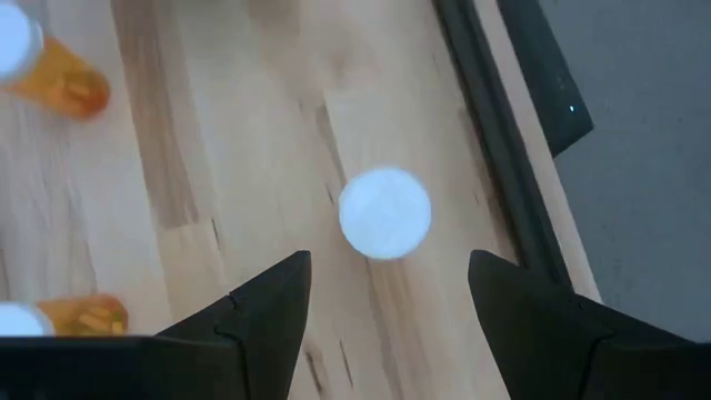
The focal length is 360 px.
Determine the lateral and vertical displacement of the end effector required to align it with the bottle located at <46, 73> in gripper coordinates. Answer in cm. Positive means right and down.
[-18.6, -5.3]
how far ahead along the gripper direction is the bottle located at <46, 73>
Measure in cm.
11.7
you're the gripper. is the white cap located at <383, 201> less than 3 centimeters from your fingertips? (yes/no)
No.
